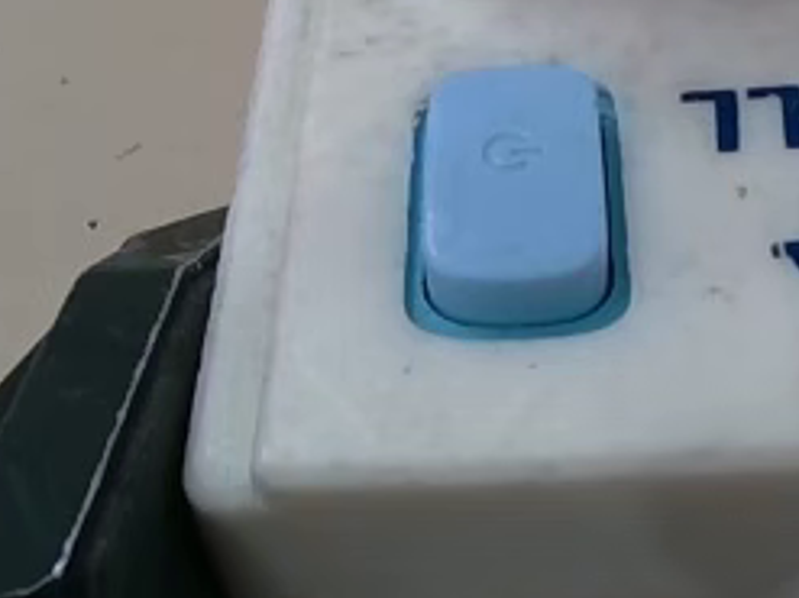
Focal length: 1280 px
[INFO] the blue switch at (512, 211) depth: 7.2 cm
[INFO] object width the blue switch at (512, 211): 1.1 cm
